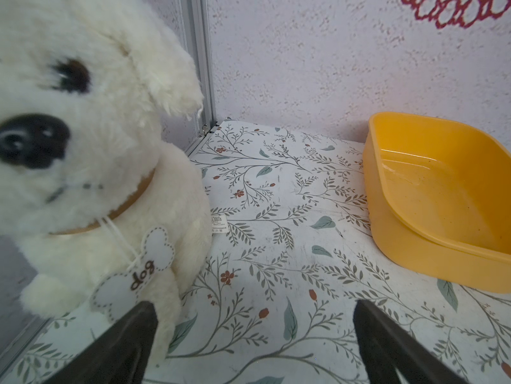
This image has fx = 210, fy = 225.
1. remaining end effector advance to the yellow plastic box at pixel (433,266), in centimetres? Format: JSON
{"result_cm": 8.8}
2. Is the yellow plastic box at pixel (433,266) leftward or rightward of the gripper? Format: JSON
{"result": "right"}
